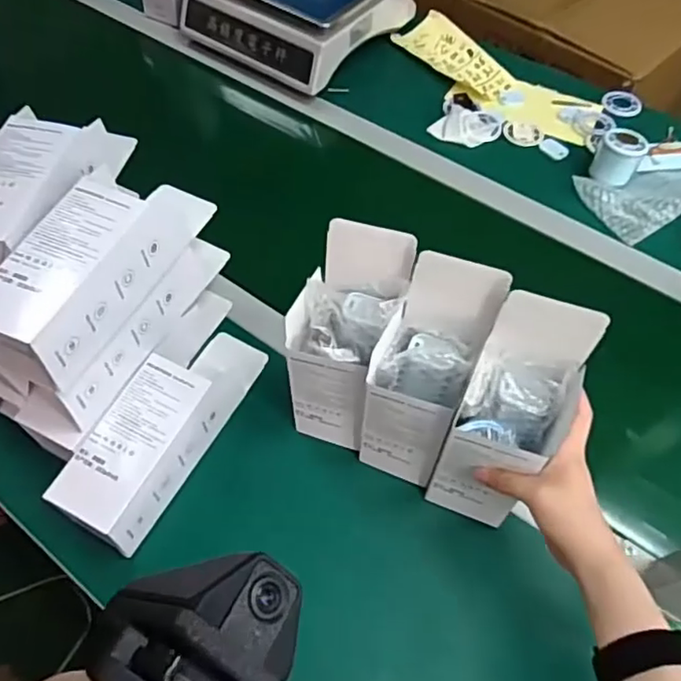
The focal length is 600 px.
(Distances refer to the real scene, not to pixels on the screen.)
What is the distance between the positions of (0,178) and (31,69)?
55.35 inches

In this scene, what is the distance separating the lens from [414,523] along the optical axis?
1.906 feet

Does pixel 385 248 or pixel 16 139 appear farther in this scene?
pixel 16 139

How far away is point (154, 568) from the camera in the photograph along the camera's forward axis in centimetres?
55.2

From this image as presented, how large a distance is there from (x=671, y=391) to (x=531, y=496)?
0.487m

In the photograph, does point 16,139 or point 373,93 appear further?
point 373,93

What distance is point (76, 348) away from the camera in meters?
0.464

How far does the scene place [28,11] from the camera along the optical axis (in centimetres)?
152.8

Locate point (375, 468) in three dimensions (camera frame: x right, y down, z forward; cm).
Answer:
(3.4, 12.6, 59.9)

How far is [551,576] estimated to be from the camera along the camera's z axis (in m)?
0.555

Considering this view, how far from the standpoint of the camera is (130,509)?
0.514 m

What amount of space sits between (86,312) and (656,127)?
2.808 ft

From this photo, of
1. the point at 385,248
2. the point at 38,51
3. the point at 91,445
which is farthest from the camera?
the point at 38,51

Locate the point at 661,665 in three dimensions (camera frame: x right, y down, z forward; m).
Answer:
(0.197, 0.200, 0.386)

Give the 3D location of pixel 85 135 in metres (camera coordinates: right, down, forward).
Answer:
(-0.249, -0.200, 0.563)

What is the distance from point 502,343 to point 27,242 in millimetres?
386

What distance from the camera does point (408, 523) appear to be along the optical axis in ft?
1.908

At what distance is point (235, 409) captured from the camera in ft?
2.054

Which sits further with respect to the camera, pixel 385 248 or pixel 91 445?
pixel 91 445

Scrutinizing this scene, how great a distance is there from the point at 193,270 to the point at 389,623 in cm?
38.6

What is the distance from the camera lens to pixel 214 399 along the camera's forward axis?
0.587m

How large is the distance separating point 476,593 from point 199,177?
3.450 feet

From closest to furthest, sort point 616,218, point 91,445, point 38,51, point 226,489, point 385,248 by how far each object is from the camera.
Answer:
point 385,248, point 91,445, point 226,489, point 616,218, point 38,51
